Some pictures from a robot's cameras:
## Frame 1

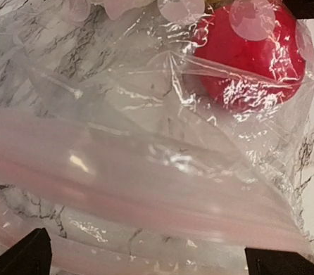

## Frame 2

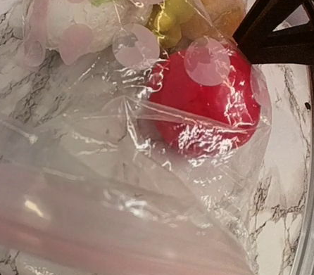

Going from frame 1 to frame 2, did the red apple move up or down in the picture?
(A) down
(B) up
(A) down
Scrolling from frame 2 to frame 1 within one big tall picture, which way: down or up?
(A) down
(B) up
(A) down
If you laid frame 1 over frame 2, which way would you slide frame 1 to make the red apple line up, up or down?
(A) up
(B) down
(B) down
